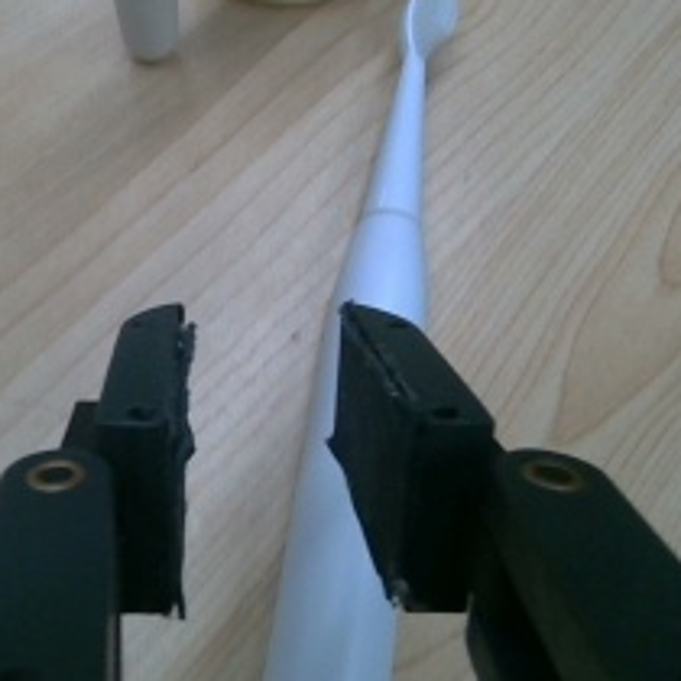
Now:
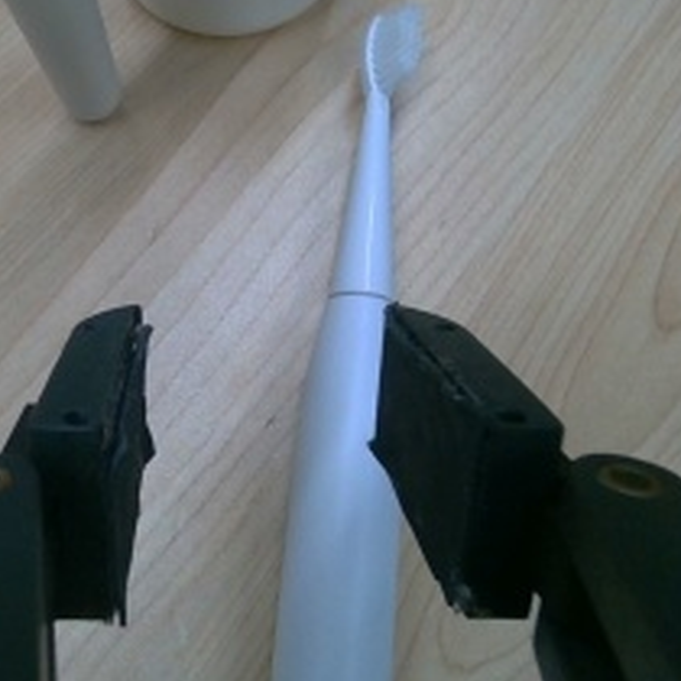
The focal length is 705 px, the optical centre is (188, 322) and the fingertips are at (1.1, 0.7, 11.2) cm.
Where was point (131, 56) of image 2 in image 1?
[190, 12]
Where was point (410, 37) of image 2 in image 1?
[448, 4]
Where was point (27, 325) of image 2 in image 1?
[69, 231]
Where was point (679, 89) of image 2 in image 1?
out of view
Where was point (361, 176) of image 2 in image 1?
[397, 121]
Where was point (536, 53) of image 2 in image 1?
[556, 45]
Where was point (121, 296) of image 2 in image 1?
[161, 216]
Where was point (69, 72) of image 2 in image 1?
[133, 17]
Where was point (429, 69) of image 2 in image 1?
[460, 48]
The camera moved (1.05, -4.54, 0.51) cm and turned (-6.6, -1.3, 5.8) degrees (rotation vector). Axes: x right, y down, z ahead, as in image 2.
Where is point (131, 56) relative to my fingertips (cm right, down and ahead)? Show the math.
Same point in image 1: (190, 12)
Lens distortion: small
Without the rotation = (190, 12) rotated by (6.6, 1.3, -5.8) degrees = (169, -90)
Disparity in y = -90 - 56 = -146 px
Pixels from centre = -90 - 322 = -412 px
Depth = (focal length · move down - pixels from centre · move ahead) / disparity = (705 · (-4.54) - (-412) · 0.51) / (-146) = (-3200.7 - (-210.12)) / (-146) = -2990.58 / (-146) = 20.5 cm
Right of the camera = (x - centre x) · depth / focal length = (131 - 188) · 20.5 / 705 = -1.7 cm
Down from the camera = (y - centre y) · depth / focal length = (56 - 322) · 20.5 / 705 = -7.7 cm
From the fingertips = (right, down, depth) - fingertips = (-1.7, -7.7, 20.5) - (1.1, 0.7, 11.2) = (-2.8, -8.4, 9.3) cm
If I closed now, would that point be between the fingertips? no
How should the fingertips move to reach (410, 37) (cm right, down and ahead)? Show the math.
Same point in image 1: (448, 4)
Lens distortion: small
Without the rotation = (448, 4) rotated by (6.6, 1.3, -5.8) degrees = (443, -131)
Disparity in y = -131 - 37 = -168 px
Pixels from centre = -131 - 322 = -453 px
Depth = (focal length · move down - pixels from centre · move ahead) / disparity = (705 · (-4.54) - (-453) · 0.51) / (-168) = (-3200.7 - (-231.03)) / (-168) = -2969.67 / (-168) = 17.7 cm
Right of the camera = (x - centre x) · depth / focal length = (410 - 188) · 17.7 / 705 = 5.6 cm
Down from the camera = (y - centre y) · depth / focal length = (37 - 322) · 17.7 / 705 = -7.2 cm
From the fingertips = (right, down, depth) - fingertips = (5.6, -7.2, 17.7) - (1.1, 0.7, 11.2) = (4.5, -7.9, 6.5) cm
If I closed now, would that point be between the fingertips? no
